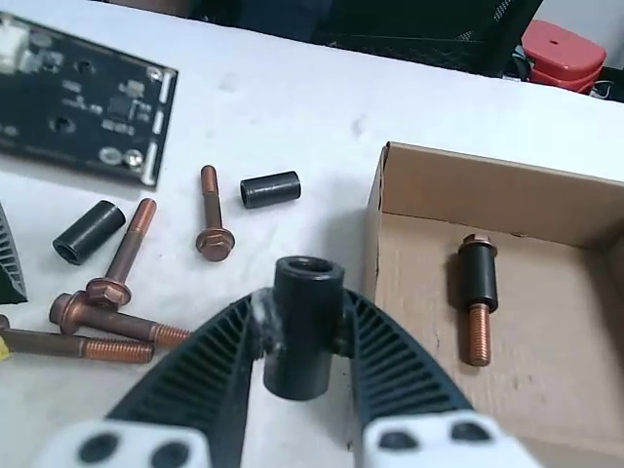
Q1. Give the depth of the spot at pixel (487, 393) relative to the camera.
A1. The depth is 210 mm.

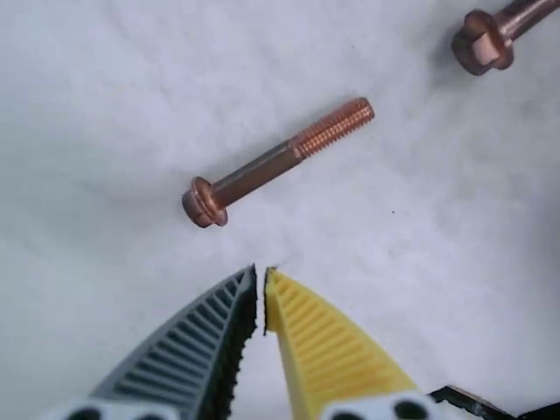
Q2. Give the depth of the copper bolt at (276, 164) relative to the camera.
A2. The depth is 146 mm.

